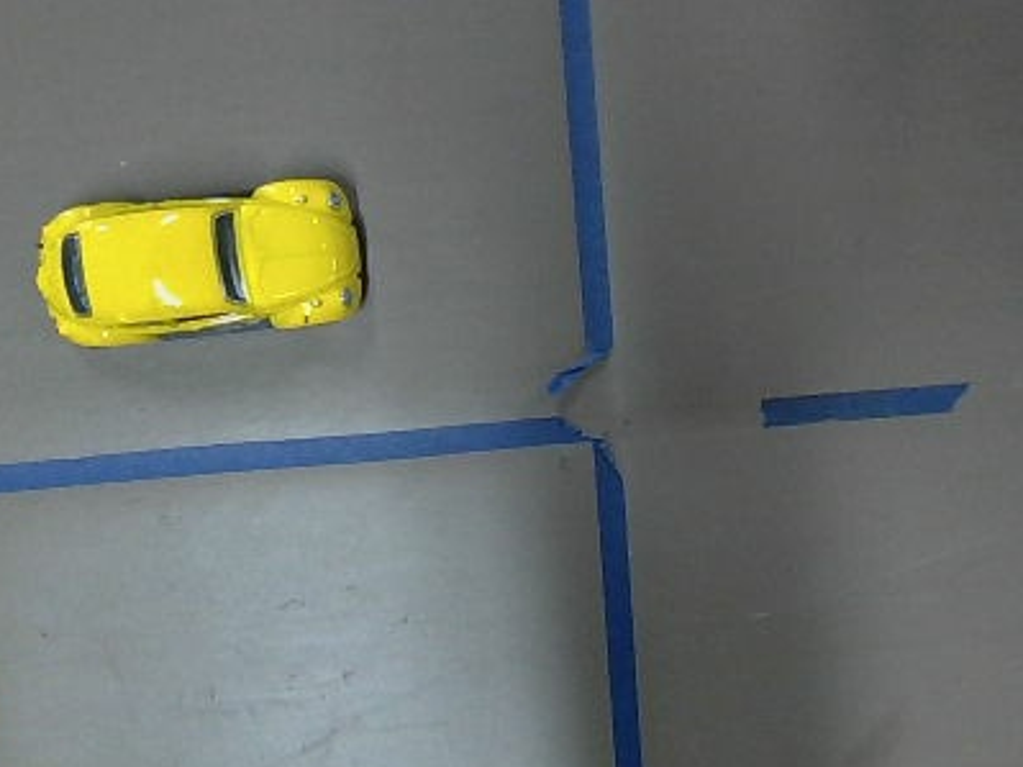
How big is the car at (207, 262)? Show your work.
Physical size ≈ 10.6 cm
Edges: (36, 280), (360, 246)
Size in the image = √((360 − 36)² + (280 − 246)²) = 326 px
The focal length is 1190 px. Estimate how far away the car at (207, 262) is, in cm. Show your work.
Depth = focal length × physical size ÷ size in the image = 1190 × 10.6 ÷ 326 = 38.7 cm
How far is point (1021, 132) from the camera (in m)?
0.41
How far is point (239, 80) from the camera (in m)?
0.40
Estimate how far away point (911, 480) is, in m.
0.43
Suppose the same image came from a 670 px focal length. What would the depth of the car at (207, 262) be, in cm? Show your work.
Depth = focal length × physical size ÷ size in the image = 670 × 10.6 ÷ 326 = 21.8 cm
